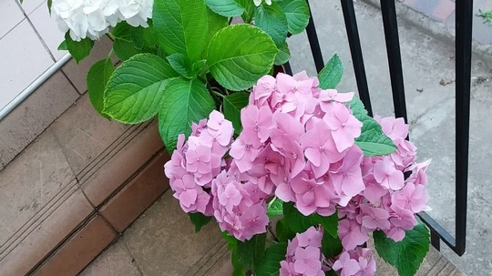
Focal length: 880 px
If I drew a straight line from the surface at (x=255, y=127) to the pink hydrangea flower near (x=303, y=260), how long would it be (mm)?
313 mm.

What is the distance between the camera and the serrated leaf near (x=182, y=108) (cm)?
139.3 cm.

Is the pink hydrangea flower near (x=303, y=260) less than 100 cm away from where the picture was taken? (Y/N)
N.

